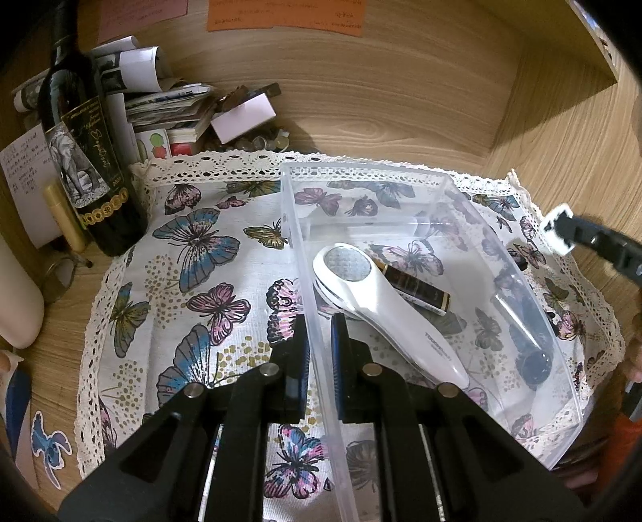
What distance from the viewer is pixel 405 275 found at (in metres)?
0.20

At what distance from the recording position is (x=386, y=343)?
0.17 meters

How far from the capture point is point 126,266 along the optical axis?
184mm

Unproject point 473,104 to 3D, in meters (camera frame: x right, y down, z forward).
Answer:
(0.269, -0.274, 0.307)

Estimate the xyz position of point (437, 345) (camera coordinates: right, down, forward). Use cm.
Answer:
(7.8, 5.7, 14.6)

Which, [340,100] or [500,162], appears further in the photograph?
[500,162]

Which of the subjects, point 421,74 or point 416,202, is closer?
point 416,202

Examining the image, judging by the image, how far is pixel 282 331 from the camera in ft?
0.55

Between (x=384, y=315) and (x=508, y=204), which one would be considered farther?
(x=508, y=204)

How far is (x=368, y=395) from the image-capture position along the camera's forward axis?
7.0 centimetres

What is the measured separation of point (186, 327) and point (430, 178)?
0.794 ft

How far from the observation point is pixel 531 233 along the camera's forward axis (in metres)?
0.30

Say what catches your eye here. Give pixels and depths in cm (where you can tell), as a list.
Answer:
- clear plastic bin [433, 176]
- butterfly cloth [200, 257]: 19.8 cm
- dark wine bottle [80, 160]

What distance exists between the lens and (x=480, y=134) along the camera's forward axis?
354mm

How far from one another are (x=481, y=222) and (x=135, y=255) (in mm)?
320

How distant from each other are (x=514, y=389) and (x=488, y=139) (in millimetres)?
445

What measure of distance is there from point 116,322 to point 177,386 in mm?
82

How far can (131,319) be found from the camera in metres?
0.15
